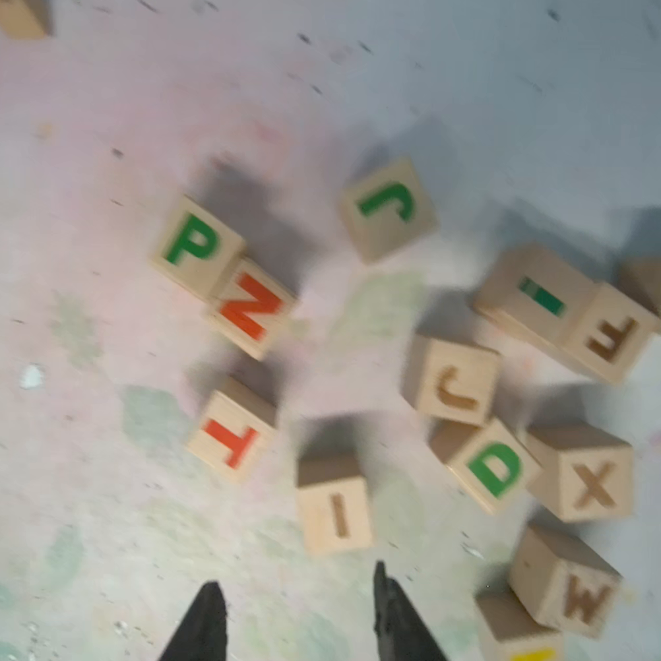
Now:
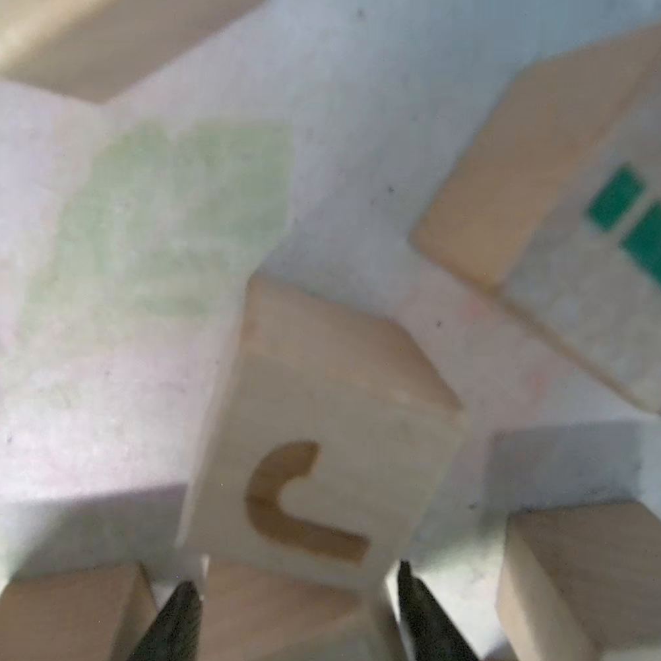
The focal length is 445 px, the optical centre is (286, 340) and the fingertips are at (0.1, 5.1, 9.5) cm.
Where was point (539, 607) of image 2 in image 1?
[538, 457]
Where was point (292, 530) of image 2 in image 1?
[452, 399]
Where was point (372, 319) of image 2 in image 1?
[461, 337]
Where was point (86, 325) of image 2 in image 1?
[349, 340]
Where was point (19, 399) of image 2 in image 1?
[319, 370]
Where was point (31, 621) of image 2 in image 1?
[318, 468]
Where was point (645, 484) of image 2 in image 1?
[588, 415]
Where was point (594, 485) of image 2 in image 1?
[563, 415]
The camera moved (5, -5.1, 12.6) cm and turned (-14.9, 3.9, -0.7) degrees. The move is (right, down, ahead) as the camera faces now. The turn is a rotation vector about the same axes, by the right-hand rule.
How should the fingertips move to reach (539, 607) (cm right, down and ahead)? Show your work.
In image 1: (538, 457)
Lens distortion: small
With the camera's turn undone = (538, 457) rotated by (14.9, -3.9, 0.7) degrees = (491, 339)
Parallax in y = 339 − 607 = -268 px
Pixels from centre = 339 − 340 = -1 px
Depth = (focal length × move down − pixels from centre × move ahead) ÷ parallax = (445 × (-5.1) − (-1) × 12.6) ÷ (-268) = (-2269.5 − (-12.6)) ÷ (-268) = -2256.9 ÷ (-268) = 8.4 cm
Right of the camera ≈ 4.8 cm
Down from the camera ≈ 4.7 cm
From the fingertips = (right, down, depth) − fingertips = (4.8, 4.7, 8.4) − (0.1, 5.1, 9.5) = (4.7, -0.4, -1.1) cm
If I closed now, would that point be between the fingertips? maybe
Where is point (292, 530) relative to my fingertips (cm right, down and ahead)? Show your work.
In image 1: (452, 399)
Lens distortion: small
With the camera's turn undone = (452, 399) rotated by (14.9, -3.9, 0.7) degrees = (418, 284)
Parallax in y = 284 − 530 = -246 px
Pixels from centre = 284 − 340 = -56 px
Depth = (focal length × move down − pixels from centre × move ahead) ÷ parallax = (445 × (-5.1) − (-56) × 12.6) ÷ (-246) = (-2269.5 − (-705.6)) ÷ (-246) = -1563.9 ÷ (-246) = 6.4 cm
Right of the camera ≈ 0.1 cm
Down from the camera ≈ 2.5 cm
From the fingertips = (right, down, depth) − fingertips = (0.1, 2.5, 6.4) − (0.1, 5.1, 9.5) = (0.0, -2.6, -3.1) cm
If I closed now, would that point be between the fingertips? no
